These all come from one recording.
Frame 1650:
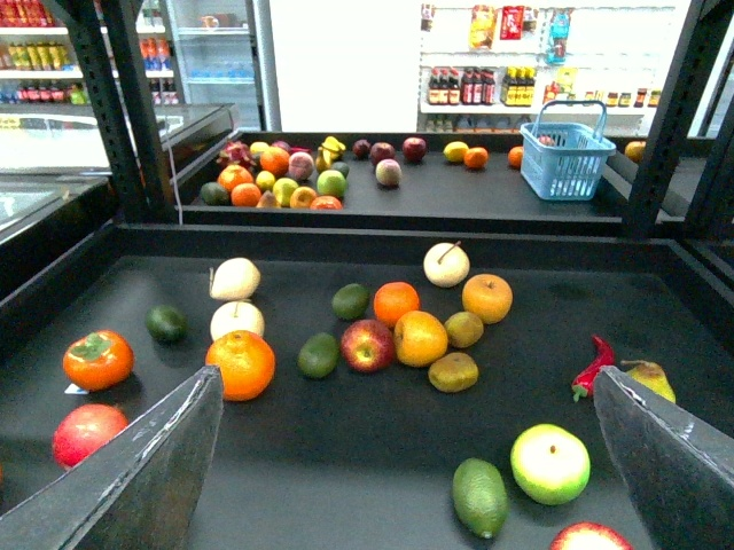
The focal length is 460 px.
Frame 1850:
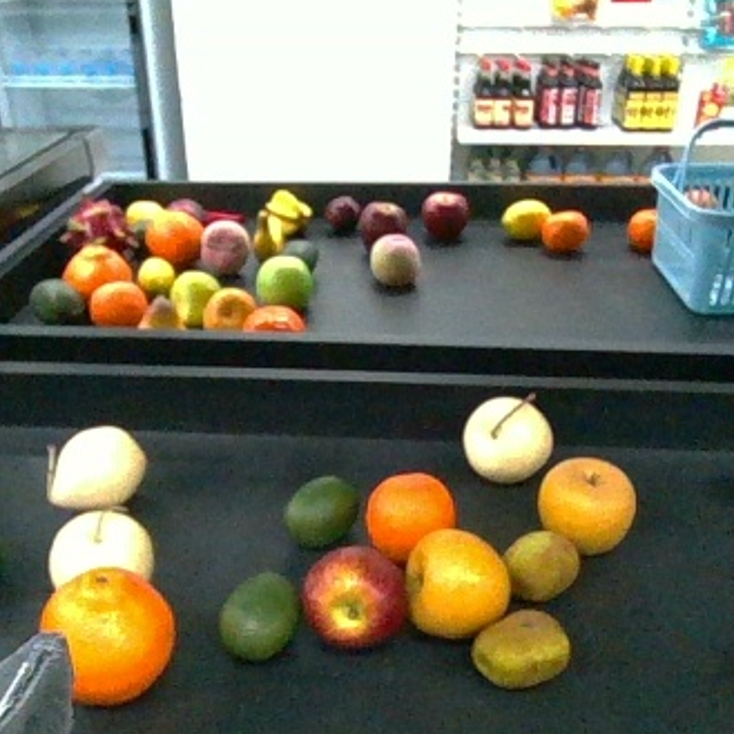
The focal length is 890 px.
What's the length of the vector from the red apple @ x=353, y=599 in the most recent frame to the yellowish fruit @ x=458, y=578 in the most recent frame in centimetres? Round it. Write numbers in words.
Eight centimetres.
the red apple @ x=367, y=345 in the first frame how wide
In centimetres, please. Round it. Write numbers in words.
Eight centimetres.
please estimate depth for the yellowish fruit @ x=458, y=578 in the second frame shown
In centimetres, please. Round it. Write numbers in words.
Sixty-nine centimetres.
